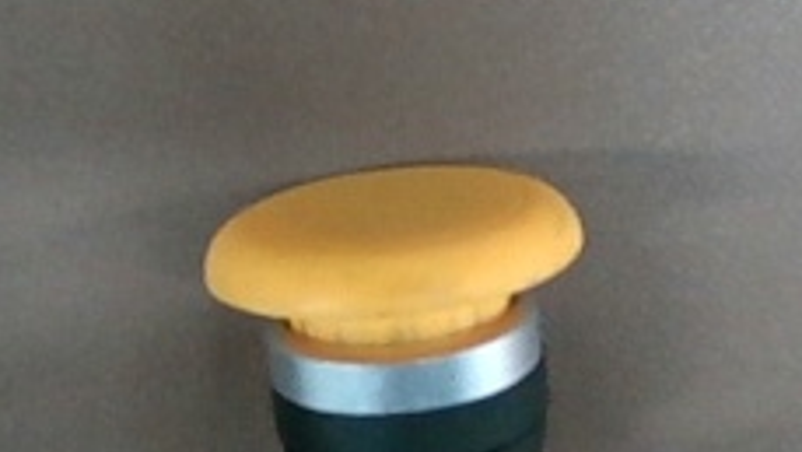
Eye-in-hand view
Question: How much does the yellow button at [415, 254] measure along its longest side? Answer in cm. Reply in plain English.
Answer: From one end to the other, the yellow button at [415, 254] is roughly 3.9 centimetres.

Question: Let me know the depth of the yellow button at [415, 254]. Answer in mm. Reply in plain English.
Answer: The yellow button at [415, 254] sits 137 millimetres from the camera.

